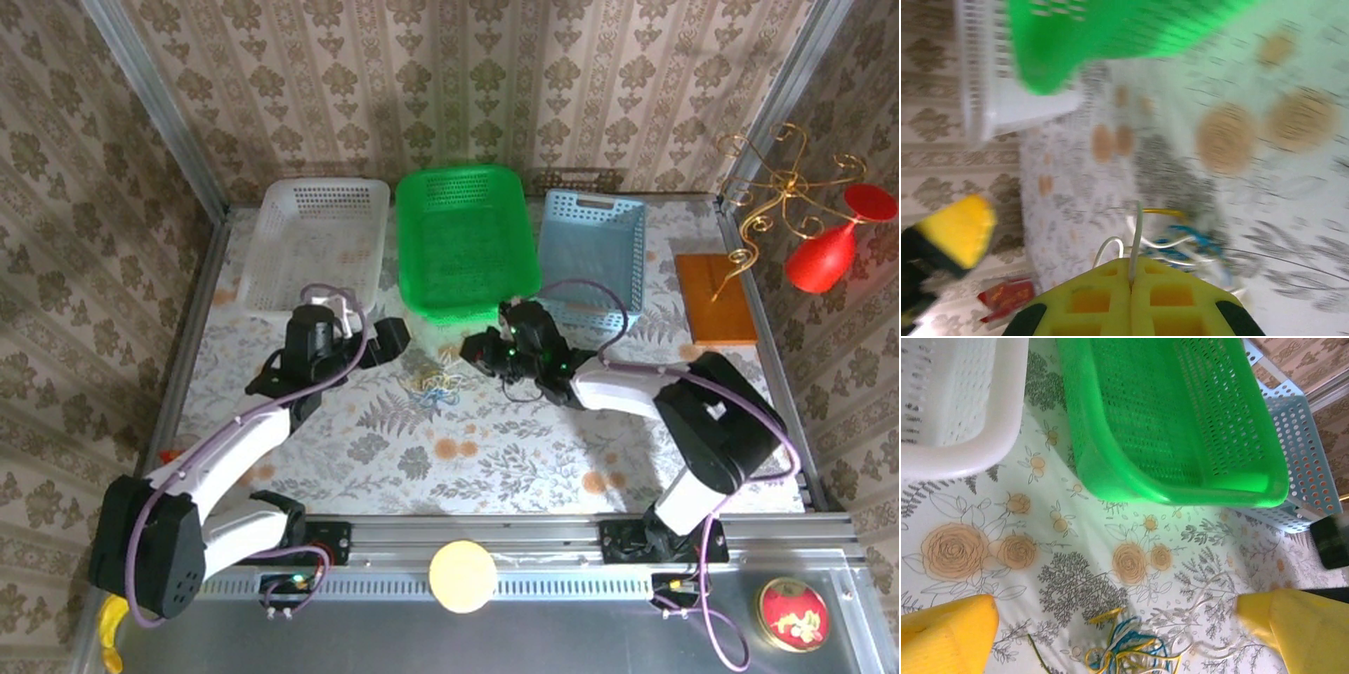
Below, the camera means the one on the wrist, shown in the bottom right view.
sideways + vertical offset from gripper axis to the green basket @ x=1180, y=422
=> right: 2.9 in, up: 0.4 in
